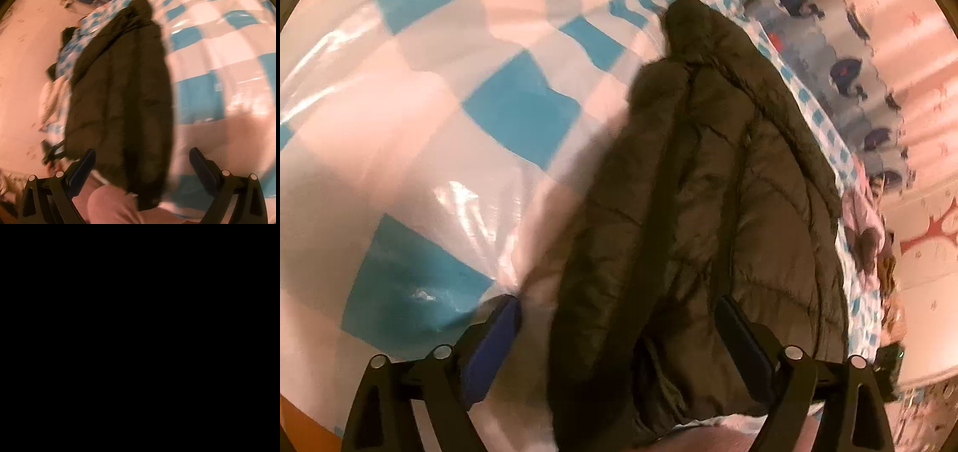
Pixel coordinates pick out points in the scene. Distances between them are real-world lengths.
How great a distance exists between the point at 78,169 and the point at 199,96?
13.6 cm

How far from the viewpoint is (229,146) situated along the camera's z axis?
7.6 cm

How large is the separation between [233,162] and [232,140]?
20 mm

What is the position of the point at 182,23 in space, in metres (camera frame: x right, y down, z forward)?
(0.082, -0.171, 0.160)

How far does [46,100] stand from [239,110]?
842 millimetres

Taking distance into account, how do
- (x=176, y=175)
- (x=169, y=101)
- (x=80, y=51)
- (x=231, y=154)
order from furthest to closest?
(x=80, y=51)
(x=169, y=101)
(x=176, y=175)
(x=231, y=154)

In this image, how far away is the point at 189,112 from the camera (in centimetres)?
11.9

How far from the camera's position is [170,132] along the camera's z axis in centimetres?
12.9

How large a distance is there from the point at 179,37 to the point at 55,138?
2.533 feet

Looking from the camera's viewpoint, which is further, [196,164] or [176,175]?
[176,175]

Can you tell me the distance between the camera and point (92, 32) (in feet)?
2.068

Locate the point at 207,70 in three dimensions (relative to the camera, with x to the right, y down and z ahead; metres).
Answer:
(0.079, -0.050, 0.111)

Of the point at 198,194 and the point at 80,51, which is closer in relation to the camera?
the point at 198,194

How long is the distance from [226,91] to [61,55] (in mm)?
971

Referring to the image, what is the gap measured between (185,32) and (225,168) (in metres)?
0.202

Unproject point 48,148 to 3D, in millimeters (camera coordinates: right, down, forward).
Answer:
(-408, 155, 386)

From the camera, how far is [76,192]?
61mm

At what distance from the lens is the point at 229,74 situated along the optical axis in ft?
0.286

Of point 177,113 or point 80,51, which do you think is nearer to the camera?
point 177,113

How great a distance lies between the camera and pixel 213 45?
107 mm

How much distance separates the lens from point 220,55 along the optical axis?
0.098 meters

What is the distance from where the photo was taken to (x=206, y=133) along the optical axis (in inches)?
3.89

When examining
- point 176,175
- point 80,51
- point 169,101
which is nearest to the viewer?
point 176,175
